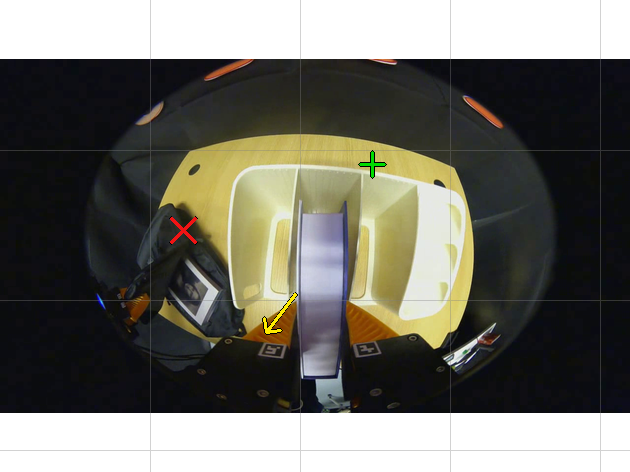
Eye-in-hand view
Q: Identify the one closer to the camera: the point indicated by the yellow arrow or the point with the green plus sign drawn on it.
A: The point indicated by the yellow arrow.
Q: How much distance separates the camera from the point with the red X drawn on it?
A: 11.5 inches.
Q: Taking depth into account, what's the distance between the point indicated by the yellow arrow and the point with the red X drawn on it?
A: 14.8 inches.
